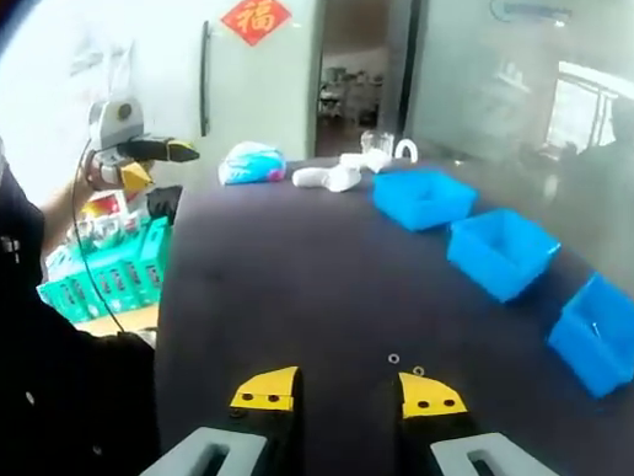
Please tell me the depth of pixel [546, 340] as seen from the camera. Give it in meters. 0.188m, roughly.
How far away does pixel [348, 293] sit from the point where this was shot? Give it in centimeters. It's about 27.0cm away.
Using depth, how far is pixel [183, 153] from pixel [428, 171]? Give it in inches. Close to 17.1in.
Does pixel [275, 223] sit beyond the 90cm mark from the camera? No.
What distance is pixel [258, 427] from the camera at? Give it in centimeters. 6.3cm from the camera.
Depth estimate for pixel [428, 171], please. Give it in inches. Roughly 18.7in from the viewpoint.
